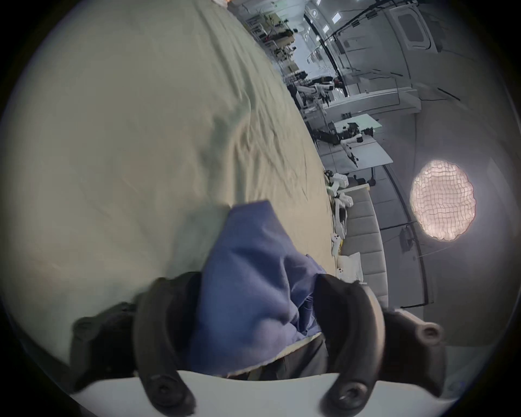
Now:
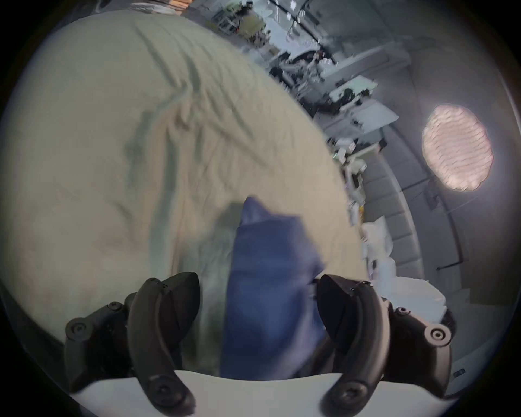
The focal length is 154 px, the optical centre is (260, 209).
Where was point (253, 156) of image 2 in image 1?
[284, 186]
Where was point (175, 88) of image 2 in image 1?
[239, 100]
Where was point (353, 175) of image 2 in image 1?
[341, 209]
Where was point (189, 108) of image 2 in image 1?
[249, 127]
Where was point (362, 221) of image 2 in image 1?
[339, 253]
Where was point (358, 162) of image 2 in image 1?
[346, 197]
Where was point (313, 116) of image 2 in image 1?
[313, 142]
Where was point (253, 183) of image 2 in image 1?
[283, 212]
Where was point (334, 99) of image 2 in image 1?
[338, 131]
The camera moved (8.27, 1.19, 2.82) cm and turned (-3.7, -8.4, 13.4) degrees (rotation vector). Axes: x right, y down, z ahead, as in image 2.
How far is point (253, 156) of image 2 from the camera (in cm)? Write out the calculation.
In image 1: (284, 186)
Lens distortion: small
With the camera's turn undone = (284, 186) rotated by (3.7, 8.4, -13.4) degrees = (301, 167)
Shift in x = 301 − 253 = 48 px
Pixels from centre = 301 − 260 = 41 px
Depth = (focal length × move right − pixels from centre × move ahead) ÷ shift = (154 × 8.27 − 41 × 2.82) ÷ 48 = (1273.58 − 115.62) ÷ 48 = 1157.96 ÷ 48 = 24.1 cm
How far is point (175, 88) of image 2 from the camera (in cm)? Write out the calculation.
In image 1: (239, 100)
Lens distortion: too large to triangulate
Depth by eye ≈ 16.1 cm
